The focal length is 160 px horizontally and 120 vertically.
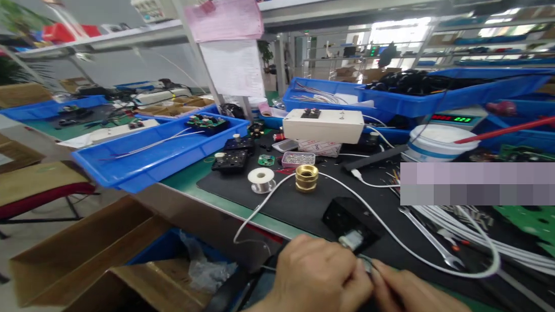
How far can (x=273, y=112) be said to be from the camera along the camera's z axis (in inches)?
25.80

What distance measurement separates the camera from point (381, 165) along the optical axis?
0.439 meters

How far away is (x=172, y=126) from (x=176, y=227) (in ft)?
2.204

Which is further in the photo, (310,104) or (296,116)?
(310,104)

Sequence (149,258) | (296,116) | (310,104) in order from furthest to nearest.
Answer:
(149,258)
(310,104)
(296,116)

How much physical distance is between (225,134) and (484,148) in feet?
2.389

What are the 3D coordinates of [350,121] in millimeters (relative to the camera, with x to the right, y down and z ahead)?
(182, -115, 372)

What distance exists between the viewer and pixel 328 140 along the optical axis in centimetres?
42.6

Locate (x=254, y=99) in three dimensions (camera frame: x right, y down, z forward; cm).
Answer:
(-10.9, -36.5, 74.7)

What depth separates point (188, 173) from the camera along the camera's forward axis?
0.514m

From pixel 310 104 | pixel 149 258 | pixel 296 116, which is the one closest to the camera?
pixel 296 116

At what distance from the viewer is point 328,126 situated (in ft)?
1.267

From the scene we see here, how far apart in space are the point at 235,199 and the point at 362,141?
445 millimetres

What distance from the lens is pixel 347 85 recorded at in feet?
2.503

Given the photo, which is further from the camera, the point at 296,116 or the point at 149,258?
the point at 149,258

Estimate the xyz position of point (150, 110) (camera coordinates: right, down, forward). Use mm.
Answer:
(-603, -294, 768)

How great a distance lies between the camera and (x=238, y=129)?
58.3 cm

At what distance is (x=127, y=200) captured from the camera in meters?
0.855

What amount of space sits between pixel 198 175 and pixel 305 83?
68.5 centimetres

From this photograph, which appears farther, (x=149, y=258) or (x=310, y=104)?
(x=149, y=258)

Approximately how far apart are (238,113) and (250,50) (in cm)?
29.9

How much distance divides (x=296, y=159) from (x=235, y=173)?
0.611 ft

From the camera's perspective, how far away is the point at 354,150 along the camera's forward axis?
0.491 m
